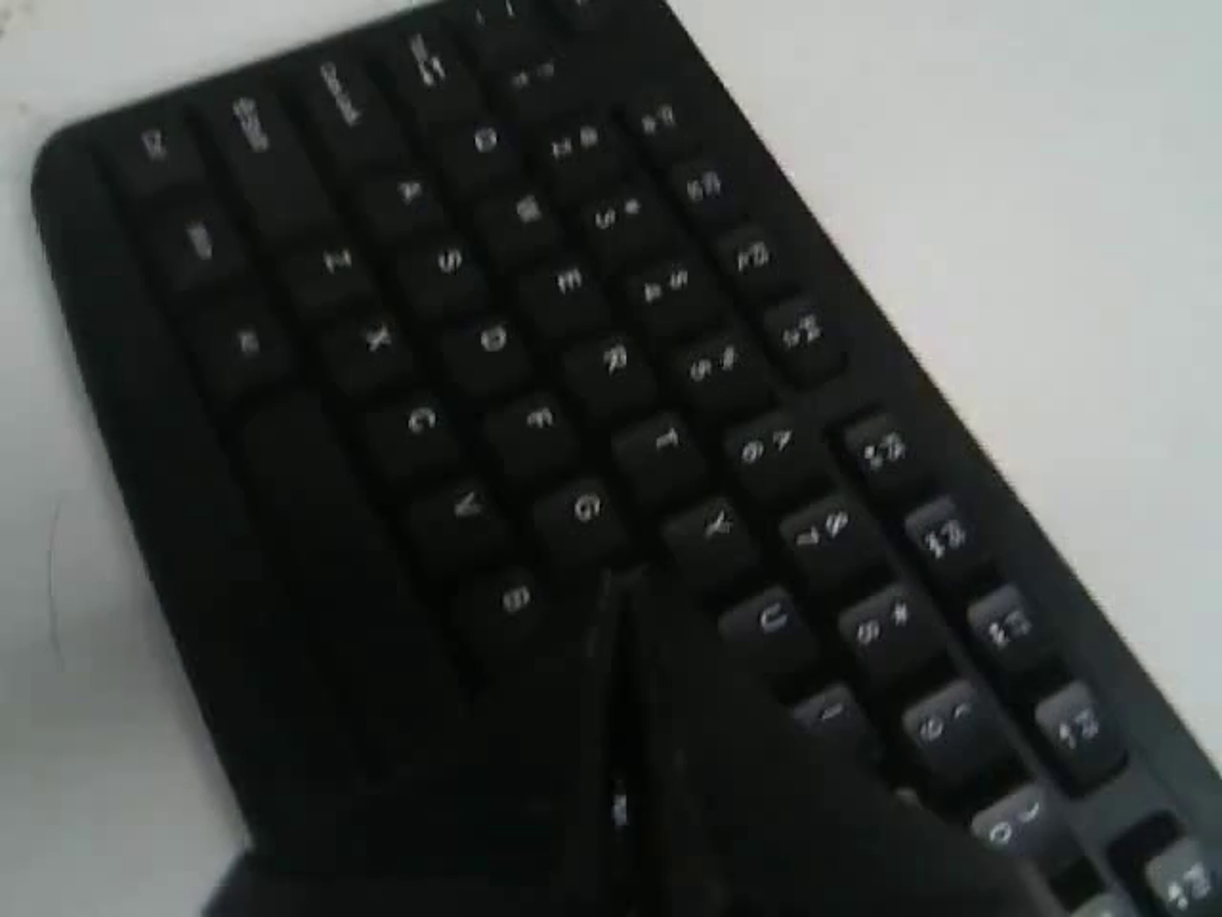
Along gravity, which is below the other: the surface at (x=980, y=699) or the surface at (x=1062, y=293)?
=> the surface at (x=1062, y=293)
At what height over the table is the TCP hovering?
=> 2.3 inches
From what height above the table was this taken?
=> 7.1 inches
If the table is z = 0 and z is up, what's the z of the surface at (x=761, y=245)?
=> 0.8 inches
